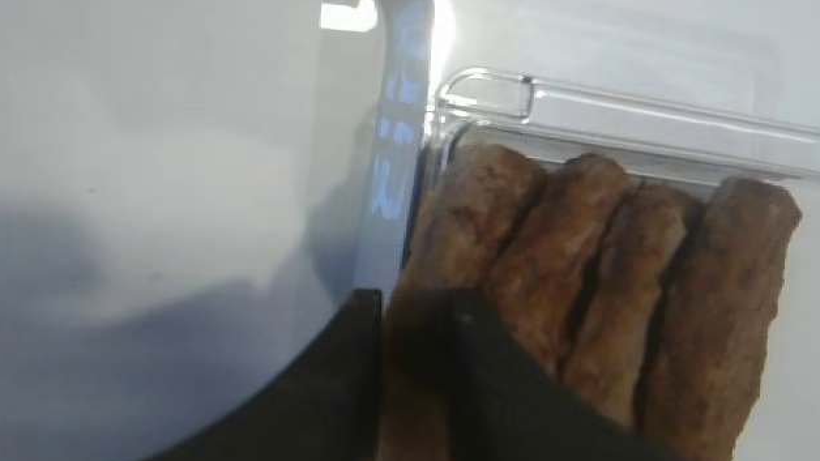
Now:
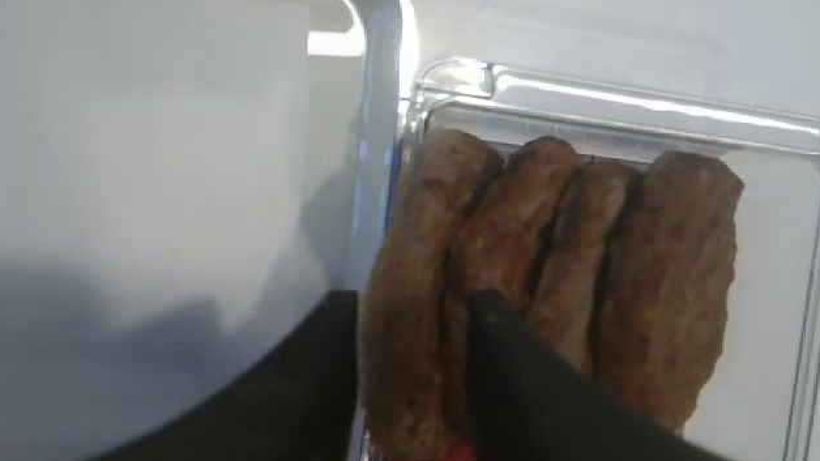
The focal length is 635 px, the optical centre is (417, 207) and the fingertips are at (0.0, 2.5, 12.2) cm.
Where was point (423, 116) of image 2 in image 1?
[446, 137]
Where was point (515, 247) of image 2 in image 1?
[558, 289]
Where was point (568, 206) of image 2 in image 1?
[617, 240]
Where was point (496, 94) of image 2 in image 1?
[532, 113]
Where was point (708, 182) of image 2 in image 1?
[777, 217]
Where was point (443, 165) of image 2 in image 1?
[476, 191]
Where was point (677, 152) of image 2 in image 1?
[740, 179]
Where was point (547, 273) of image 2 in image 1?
[592, 318]
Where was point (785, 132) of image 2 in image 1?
out of view
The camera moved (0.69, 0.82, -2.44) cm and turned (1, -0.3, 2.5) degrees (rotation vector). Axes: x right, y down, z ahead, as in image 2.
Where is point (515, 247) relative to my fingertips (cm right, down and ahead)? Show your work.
Same point in image 1: (558, 289)
Lens distortion: small
Without the rotation = (558, 289) rotated by (-1, 0.3, -2.5) degrees = (566, 294)
Shift in x = 566 - 515 = 51 px
Pixels from centre = 566 - 417 = 149 px
Depth = (focal length * move right - pixels from centre * move ahead) / shift = (635 * 0.69 - 149 * (-2.44)) / 51 = (438.15 - (-363.56)) / 51 = 801.71 / 51 = 15.7 cm
Right of the camera = (x - centre x) * depth / focal length = (515 - 417) * 15.7 / 635 = 2.4 cm
Down from the camera = (y - centre y) * depth / focal length = (247 - 207) * 15.7 / 635 = 1.0 cm
From the fingertips = (right, down, depth) - fingertips = (2.4, 1.0, 15.7) - (0.0, 2.5, 12.2) = (2.4, -1.5, 3.5) cm
If I closed now, would that point be between the fingertips? no
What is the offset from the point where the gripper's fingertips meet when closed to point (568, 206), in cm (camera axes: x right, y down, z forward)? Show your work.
Same point in image 1: (617, 240)
Lens distortion: small
Without the rotation = (617, 240) rotated by (-1, 0.3, -2.5) degrees = (622, 242)
Shift in x = 622 - 568 = 54 px
Pixels from centre = 622 - 417 = 205 px
Depth = (focal length * move right - pixels from centre * move ahead) / shift = (635 * 0.69 - 205 * (-2.44)) / 54 = (438.15 - (-500.2)) / 54 = 938.35 / 54 = 17.4 cm
Right of the camera = (x - centre x) * depth / focal length = (568 - 417) * 17.4 / 635 = 4.1 cm
Down from the camera = (y - centre y) * depth / focal length = (206 - 207) * 17.4 / 635 = 0.0 cm
From the fingertips = (right, down, depth) - fingertips = (4.1, 0.0, 17.4) - (0.0, 2.5, 12.2) = (4.1, -2.5, 5.2) cm
If I closed now, would that point be between the fingertips? no
